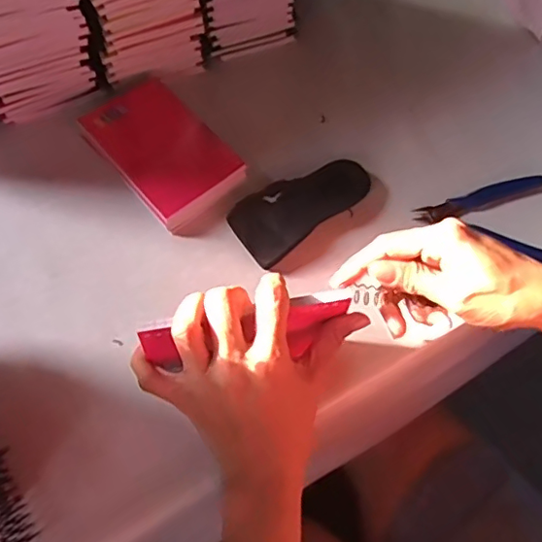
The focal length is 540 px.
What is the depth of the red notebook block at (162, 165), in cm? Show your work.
Opposite edges: (115, 95), (214, 205)
Physical size ≈ 12.8 cm
Size in pixels = sqrt((214 - 115)^2 + (205 - 95)^2) = 148 px
Depth = focal length * physical size / size in pixels = 540 * 12.8 / 148 = 46.7 cm
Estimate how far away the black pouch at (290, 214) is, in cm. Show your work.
Opposite edges: (243, 247), (356, 162)
Physical size ≈ 11.9 cm
Size in pixels = sqrt((356 - 243)^2 + (247 - 162)^2) = 141 px
Depth = focal length * physical size / size in pixels = 540 * 11.9 / 141 = 45.6 cm
